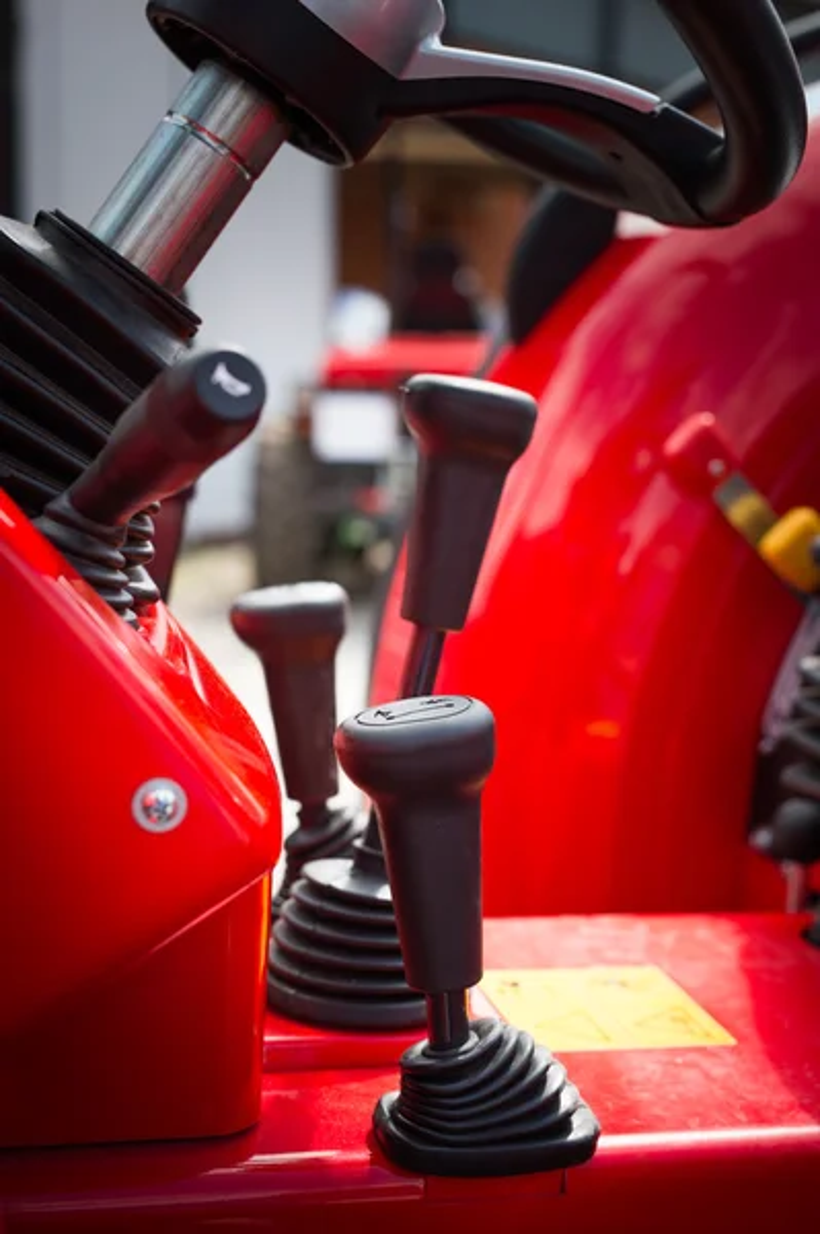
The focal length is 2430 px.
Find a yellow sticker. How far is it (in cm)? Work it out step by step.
Pixel: (603, 1008)
Edges: (479, 990), (734, 1039)
Size in pixels = √((734 − 479)² + (1039 − 990)²) = 260 px
True size ≈ 11.2 cm
Depth = focal length × true size ÷ size in pixels = 2430 × 11.2 ÷ 260 = 104.7 cm
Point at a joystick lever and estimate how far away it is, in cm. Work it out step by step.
Pixel: (440, 587)
Edges: (336, 1025), (483, 383)
Size in pixels = √((483 − 336)² + (1025 − 383)²) = 659 px
True size ≈ 26.4 cm
Depth = focal length × true size ÷ size in pixels = 2430 × 26.4 ÷ 659 = 97.3 cm
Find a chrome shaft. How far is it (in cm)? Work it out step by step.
Pixel: (192, 175)
Edges: (134, 264), (251, 85)
Size in pixels = √((251 − 134)² + (264 − 85)²) = 214 px
True size ≈ 8.1 cm
Depth = focal length × true size ÷ size in pixels = 2430 × 8.1 ÷ 214 = 92.0 cm
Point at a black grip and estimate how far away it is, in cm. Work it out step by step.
Pixel: (428, 825)
Edges: (414, 700), (446, 992)
Size in pixels = √((446 − 414)² + (992 − 700)²) = 294 px
True size ≈ 10.4 cm
Depth = focal length × true size ÷ size in pixels = 2430 × 10.4 ÷ 294 = 86.0 cm
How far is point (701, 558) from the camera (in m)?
1.296
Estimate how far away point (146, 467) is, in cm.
81.3
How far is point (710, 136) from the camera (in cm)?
95.8
